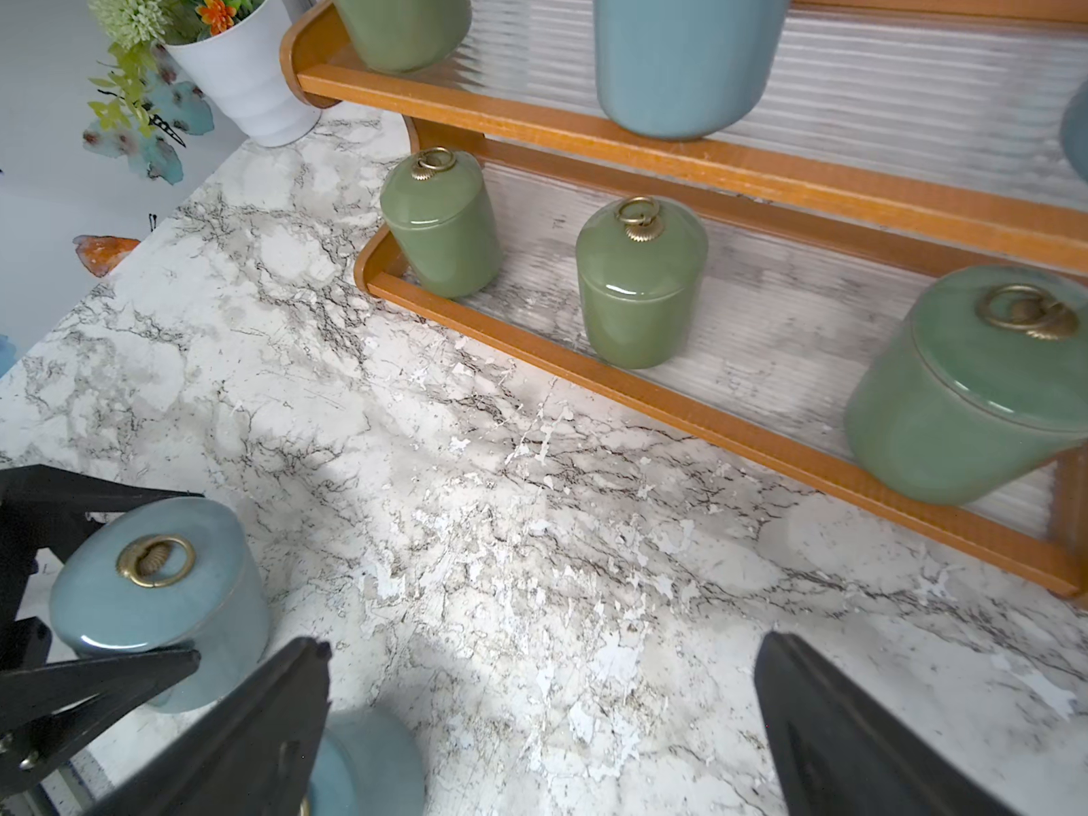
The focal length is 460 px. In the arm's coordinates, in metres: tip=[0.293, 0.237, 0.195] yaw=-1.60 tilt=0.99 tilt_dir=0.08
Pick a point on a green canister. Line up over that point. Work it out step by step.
Green canister: at (1015, 366)
Going straight down, the gripper lands at: (596, 678)
Offset right in the picture ~ 0.173 m
Offset up in the picture ~ 0.100 m
Picture right, in the arm's axes = (cos(yaw), sin(yaw)) = (cos(-1.60), sin(-1.60)) = (-0.029, -1.000)
Picture up, in the arm's axes = (-sin(yaw), cos(yaw)) = (1.000, -0.029)
Move = offset right * picture right + offset up * picture up = 0.173 * (-0.029, -1.000) + 0.100 * (1.000, -0.029) = (0.095, -0.176) m
Goal = tip + move = (0.293, 0.237) + (0.095, -0.176) = (0.388, 0.061) m
Distance to move = sqrt(0.095**2 + (-0.176)**2) = 0.200 m
Lined up already (within 0.02 m)? 0.200 >= 0.02, so no
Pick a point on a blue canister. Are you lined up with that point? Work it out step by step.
Blue canister: at (158, 585)
Going straight down, the gripper lands at: (596, 678)
Offset right in the picture ~ -0.204 m
Offset up in the picture ~ 0.034 m
Picture right, in the arm's axes = (cos(yaw), sin(yaw)) = (cos(-1.60), sin(-1.60)) = (-0.029, -1.000)
Picture up, in the arm's axes = (-sin(yaw), cos(yaw)) = (1.000, -0.029)
Move = offset right * picture right + offset up * picture up = -0.204 * (-0.029, -1.000) + 0.034 * (1.000, -0.029) = (0.040, 0.203) m
Goal = tip + move = (0.293, 0.237) + (0.040, 0.203) = (0.333, 0.440) m
Distance to move = sqrt(0.040**2 + 0.203**2) = 0.207 m
Lined up (within 0.02 m)? 0.207 >= 0.02, so no
